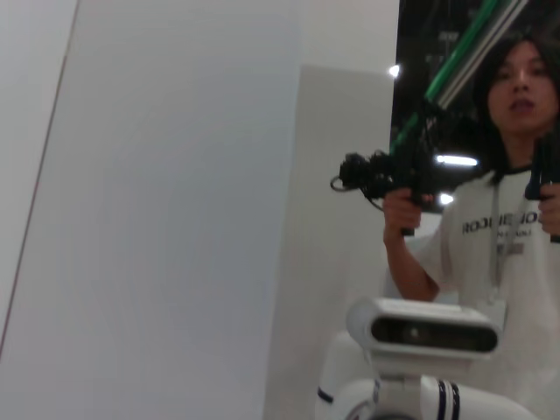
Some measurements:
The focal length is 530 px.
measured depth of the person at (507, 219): 41 inches.
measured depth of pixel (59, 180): 30 inches.
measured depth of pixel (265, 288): 31 inches.
